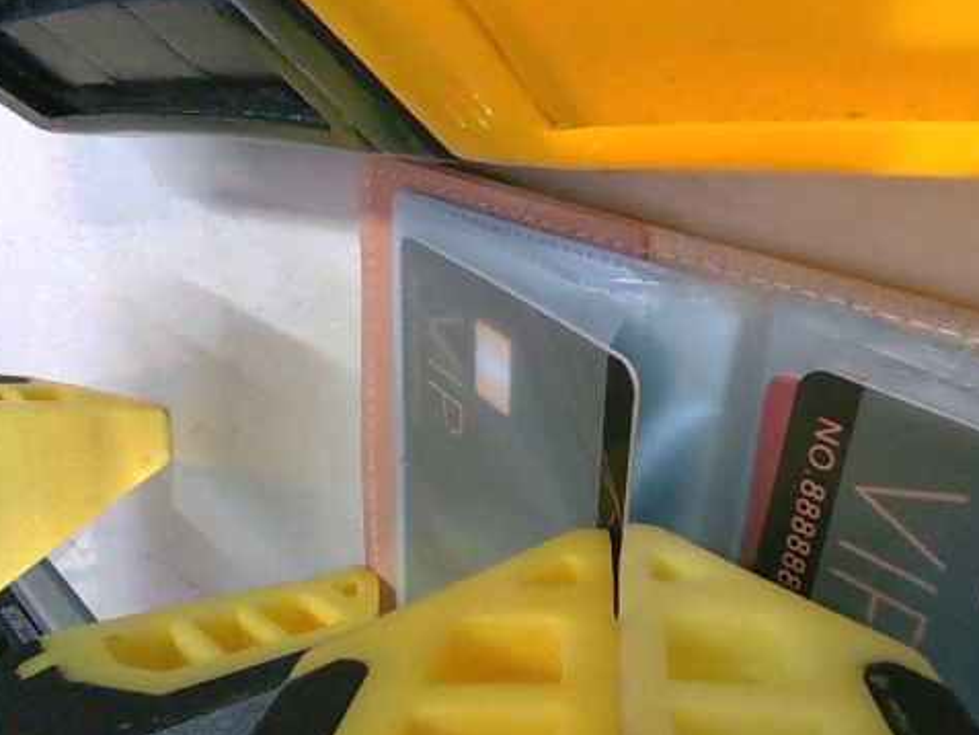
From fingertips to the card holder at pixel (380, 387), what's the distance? Close to 6.9 cm.
